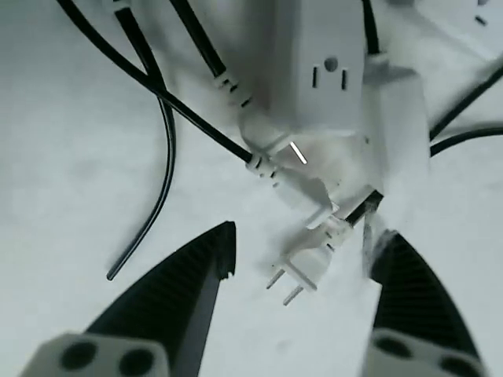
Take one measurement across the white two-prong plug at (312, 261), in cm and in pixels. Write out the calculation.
Actual size ≈ 1.9 cm
Opposite edges: (292, 249), (326, 270)
Size in pixels = √((326 − 292)² + (270 − 249)²) = 40 px
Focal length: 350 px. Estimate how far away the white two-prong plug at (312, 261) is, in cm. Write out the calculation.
Distance = focal length × actual size ÷ size in pixels = 350 × 1.9 ÷ 40 = 16.6 cm
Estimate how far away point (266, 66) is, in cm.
14.1
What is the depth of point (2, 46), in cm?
12.2
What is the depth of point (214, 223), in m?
0.168
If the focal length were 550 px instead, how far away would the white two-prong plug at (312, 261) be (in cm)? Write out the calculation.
Distance = focal length × actual size ÷ size in pixels = 550 × 1.9 ÷ 40 = 26.1 cm
